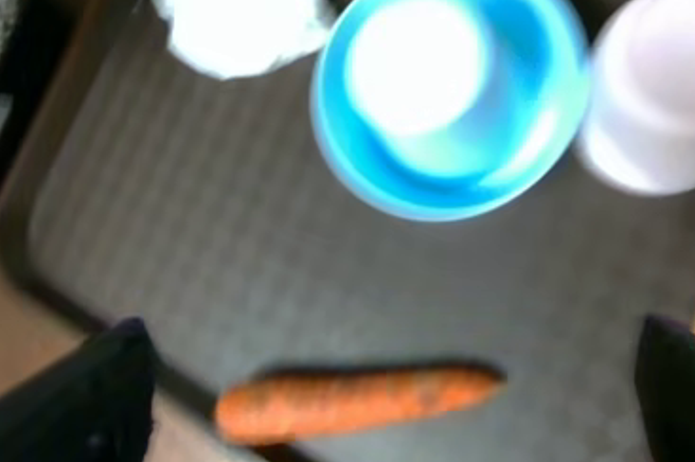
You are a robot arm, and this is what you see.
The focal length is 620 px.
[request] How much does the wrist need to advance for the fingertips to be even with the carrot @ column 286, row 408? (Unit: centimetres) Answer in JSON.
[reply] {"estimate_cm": 13.4}
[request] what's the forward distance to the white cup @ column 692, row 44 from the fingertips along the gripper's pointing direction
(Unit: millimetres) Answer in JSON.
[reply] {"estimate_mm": 134}
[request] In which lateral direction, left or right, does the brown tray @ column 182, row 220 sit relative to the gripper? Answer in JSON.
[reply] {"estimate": "left"}
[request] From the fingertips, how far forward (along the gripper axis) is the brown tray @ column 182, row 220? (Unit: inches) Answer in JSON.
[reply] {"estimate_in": 8.9}
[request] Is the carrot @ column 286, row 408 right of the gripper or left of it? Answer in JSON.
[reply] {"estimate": "left"}
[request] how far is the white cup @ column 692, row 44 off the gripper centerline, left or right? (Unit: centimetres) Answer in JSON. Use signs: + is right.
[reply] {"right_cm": 10.6}
